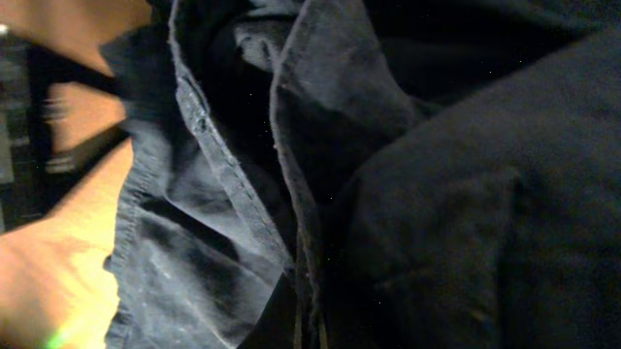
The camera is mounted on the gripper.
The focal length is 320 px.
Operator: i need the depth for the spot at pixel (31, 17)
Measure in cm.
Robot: 18.8 centimeters.
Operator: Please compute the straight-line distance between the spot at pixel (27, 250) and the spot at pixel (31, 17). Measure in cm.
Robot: 18.8 centimeters.
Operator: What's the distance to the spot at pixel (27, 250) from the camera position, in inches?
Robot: 10.3 inches.
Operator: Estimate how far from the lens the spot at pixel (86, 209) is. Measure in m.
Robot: 0.229 meters.
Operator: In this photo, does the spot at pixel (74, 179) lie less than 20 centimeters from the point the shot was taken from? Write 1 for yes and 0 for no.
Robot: 1
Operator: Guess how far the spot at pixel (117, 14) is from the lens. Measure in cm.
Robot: 17.4 centimeters.
